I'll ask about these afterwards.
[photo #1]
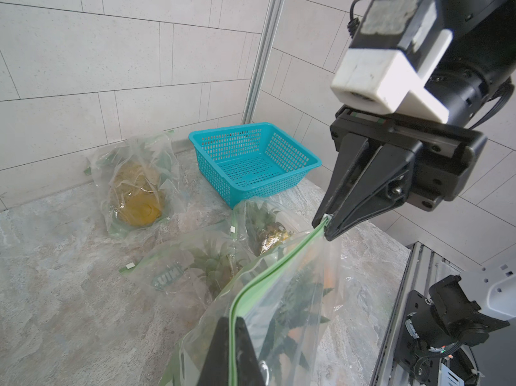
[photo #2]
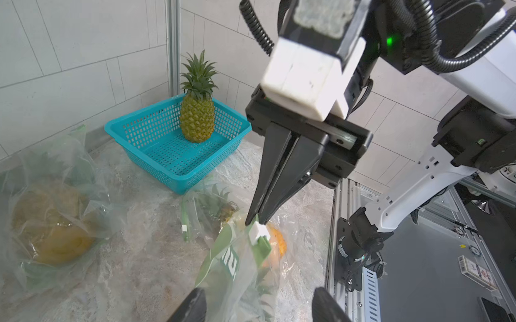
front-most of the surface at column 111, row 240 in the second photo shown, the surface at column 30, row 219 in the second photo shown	The surface at column 30, row 219 in the second photo shown.
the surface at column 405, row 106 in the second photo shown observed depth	62.9 centimetres.
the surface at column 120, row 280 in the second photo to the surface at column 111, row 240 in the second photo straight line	8.6 centimetres.
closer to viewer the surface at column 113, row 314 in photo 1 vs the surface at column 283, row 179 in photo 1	The surface at column 113, row 314 in photo 1.
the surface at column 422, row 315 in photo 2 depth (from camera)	48.7 centimetres.
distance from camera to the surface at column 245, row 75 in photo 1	78.5 centimetres.
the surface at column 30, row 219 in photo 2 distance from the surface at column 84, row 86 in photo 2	33.0 centimetres.
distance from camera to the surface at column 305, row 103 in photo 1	77.7 centimetres.
